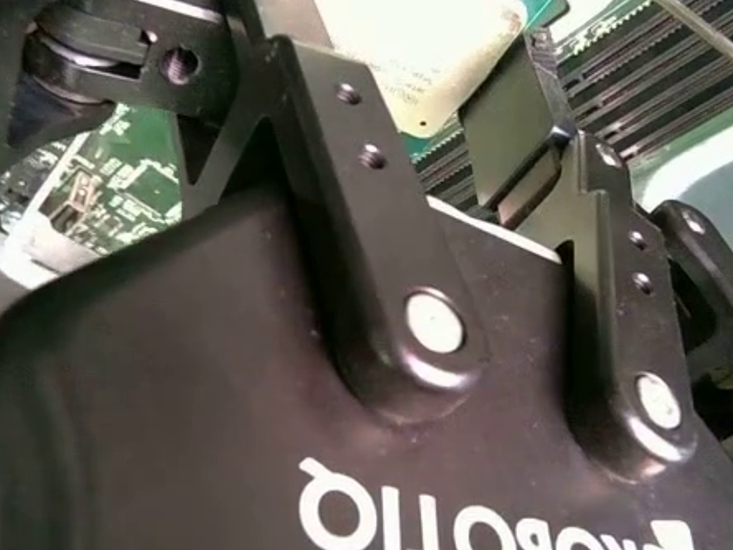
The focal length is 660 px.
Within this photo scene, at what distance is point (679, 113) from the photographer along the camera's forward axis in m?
0.172

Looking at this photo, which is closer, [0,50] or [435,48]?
[0,50]

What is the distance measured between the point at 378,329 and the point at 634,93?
5.24 inches

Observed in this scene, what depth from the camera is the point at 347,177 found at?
8.1cm

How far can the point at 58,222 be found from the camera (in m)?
0.212

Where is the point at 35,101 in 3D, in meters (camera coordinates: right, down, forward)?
(-0.054, -0.028, 0.111)

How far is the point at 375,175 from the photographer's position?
0.278 ft

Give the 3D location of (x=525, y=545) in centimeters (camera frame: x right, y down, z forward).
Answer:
(1.7, 2.9, 6.7)

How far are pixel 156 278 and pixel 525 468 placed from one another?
0.151 ft

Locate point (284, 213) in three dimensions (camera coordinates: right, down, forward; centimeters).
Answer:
(-1.0, -0.8, 8.3)

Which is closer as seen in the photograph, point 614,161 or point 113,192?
point 614,161

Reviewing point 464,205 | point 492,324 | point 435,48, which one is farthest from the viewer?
point 464,205

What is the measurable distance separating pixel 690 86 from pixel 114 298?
157 mm

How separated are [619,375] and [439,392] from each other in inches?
1.08

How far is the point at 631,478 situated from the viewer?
0.078 m

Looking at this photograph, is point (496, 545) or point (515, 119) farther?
point (515, 119)

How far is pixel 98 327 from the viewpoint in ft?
0.205

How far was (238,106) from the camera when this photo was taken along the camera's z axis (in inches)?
4.17

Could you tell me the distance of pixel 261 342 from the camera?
0.069 meters

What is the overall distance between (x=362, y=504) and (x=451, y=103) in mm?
127

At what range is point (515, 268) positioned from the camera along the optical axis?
9.8 cm

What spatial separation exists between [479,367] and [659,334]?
36 mm

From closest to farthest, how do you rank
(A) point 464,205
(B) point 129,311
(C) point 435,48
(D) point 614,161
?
(B) point 129,311, (D) point 614,161, (C) point 435,48, (A) point 464,205
